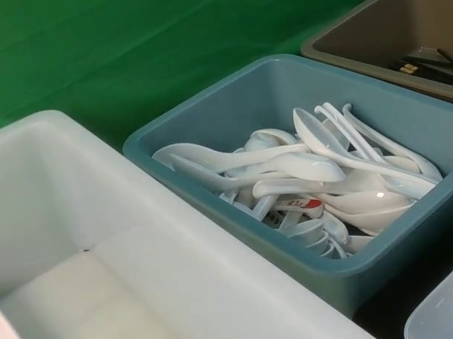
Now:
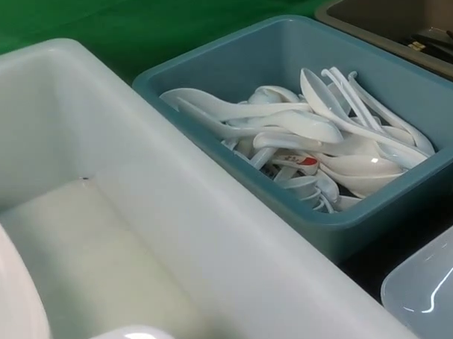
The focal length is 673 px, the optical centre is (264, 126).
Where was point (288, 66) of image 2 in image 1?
[281, 107]
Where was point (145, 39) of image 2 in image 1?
[131, 99]
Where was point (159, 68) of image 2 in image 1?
[149, 127]
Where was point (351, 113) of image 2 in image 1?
[351, 147]
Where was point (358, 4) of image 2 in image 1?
[344, 34]
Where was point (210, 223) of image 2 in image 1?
[214, 288]
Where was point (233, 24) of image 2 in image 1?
[220, 72]
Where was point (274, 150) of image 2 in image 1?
[275, 197]
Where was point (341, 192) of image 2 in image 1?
[350, 232]
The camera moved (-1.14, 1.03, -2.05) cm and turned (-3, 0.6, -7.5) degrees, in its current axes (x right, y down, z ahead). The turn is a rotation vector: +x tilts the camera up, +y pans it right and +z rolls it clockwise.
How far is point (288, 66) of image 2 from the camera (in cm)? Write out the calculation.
Same point in image 1: (281, 107)
Lens distortion: small
With the camera's turn undone = (281, 107) rotated by (3, -0.6, 7.5) degrees = (279, 74)
Parallax in x = 279 - 288 = -9 px, too small to triangulate
Depth ≈ 80.8 cm
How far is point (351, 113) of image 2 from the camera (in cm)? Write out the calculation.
Same point in image 1: (351, 147)
Lens distortion: small
With the camera's turn undone = (351, 147) rotated by (3, -0.6, 7.5) degrees = (343, 123)
Parallax in y = 123 - 113 = 10 px
Pixels from centre = 123 - 126 = -3 px
Depth = (focal length · move down - pixels from centre · move ahead) / parallax = (673 · 1.03 - (-3) · (-2.05)) / 10 = (693.19 - 6.15) / 10 = 687.04 / 10 = 68.7 cm
